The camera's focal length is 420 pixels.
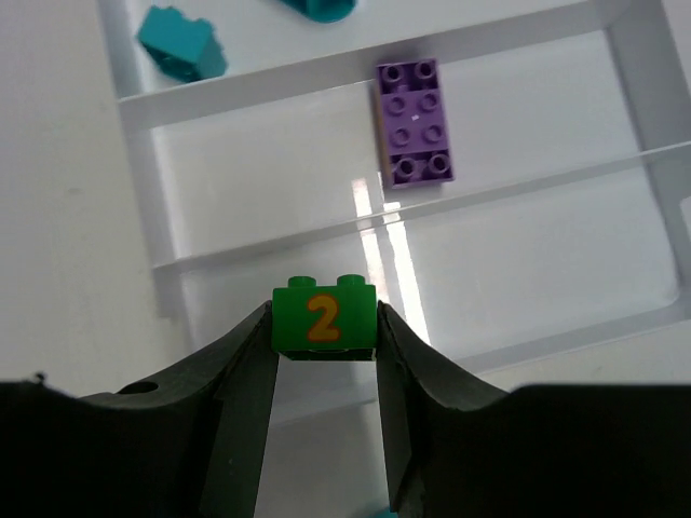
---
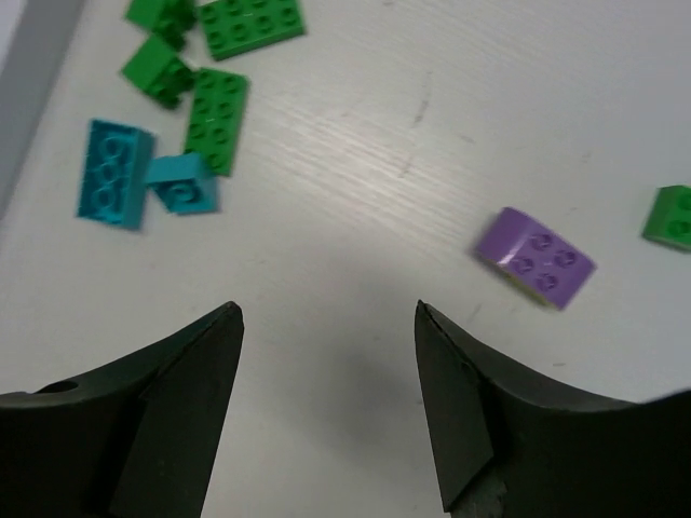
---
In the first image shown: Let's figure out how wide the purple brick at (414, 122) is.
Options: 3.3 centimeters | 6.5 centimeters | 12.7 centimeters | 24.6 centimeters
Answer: 3.3 centimeters
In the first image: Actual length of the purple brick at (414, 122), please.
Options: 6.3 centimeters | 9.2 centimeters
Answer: 6.3 centimeters
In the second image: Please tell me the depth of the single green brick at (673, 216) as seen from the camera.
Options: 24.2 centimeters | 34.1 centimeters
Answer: 24.2 centimeters
